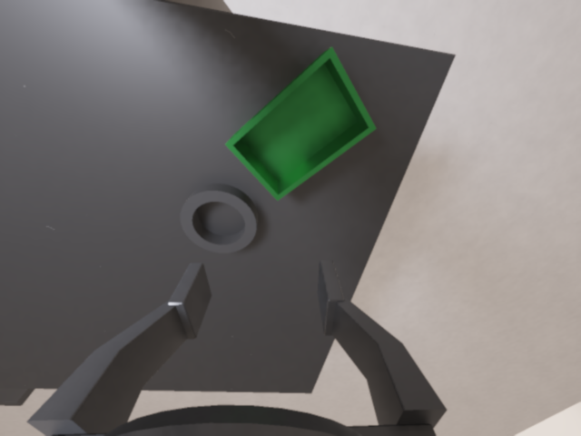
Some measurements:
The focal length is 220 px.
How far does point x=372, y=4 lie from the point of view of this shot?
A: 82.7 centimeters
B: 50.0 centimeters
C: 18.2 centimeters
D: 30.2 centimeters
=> A
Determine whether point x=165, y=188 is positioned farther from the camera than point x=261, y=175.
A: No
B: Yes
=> B
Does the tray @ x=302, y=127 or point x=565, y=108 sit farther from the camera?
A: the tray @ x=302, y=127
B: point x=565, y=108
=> B
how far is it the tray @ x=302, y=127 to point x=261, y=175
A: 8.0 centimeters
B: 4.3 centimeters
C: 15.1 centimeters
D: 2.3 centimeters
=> A
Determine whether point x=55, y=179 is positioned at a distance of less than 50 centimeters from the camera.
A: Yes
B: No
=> A
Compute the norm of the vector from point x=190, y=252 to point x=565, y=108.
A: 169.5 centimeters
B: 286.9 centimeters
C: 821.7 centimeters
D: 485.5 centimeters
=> A
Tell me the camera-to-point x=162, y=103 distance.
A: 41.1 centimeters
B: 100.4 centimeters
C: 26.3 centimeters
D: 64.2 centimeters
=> C
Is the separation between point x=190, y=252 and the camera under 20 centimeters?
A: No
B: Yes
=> A
